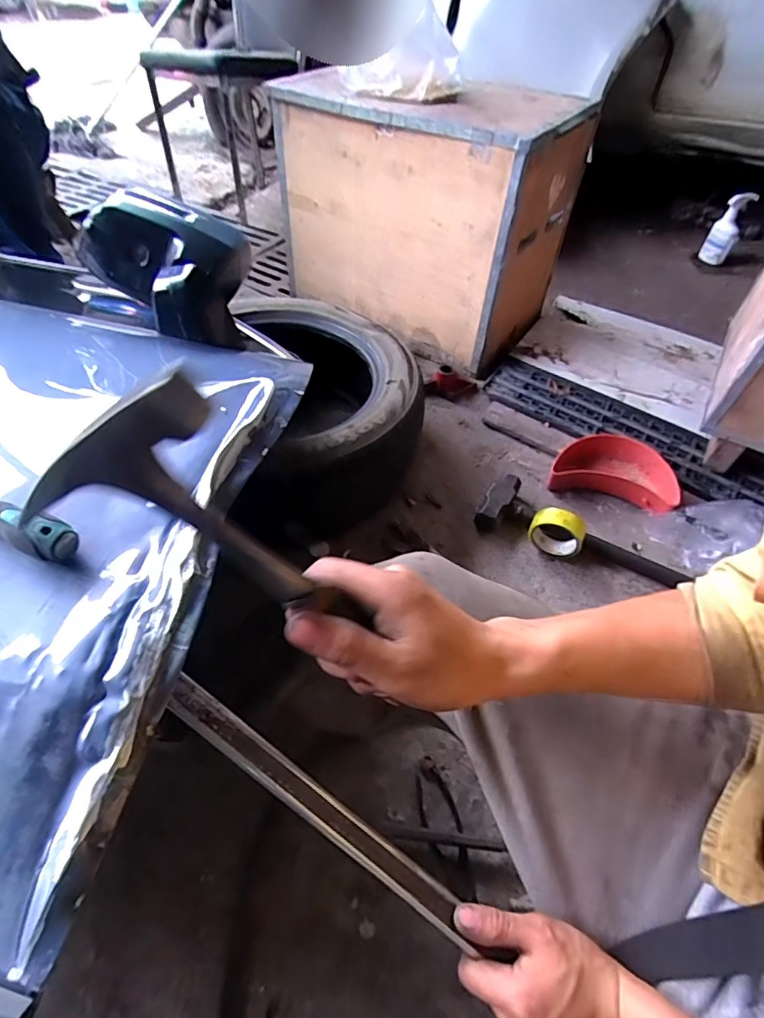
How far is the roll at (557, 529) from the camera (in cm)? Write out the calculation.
Endpoints: (527, 532), (586, 532)
True size ≈ 11.4 cm
Size in the image = 586 − 527 = 59 px
Focal length ≈ 490 px
Depth = focal length × true size / size in the image = 490 × 11.4 / 59 = 94.7 cm
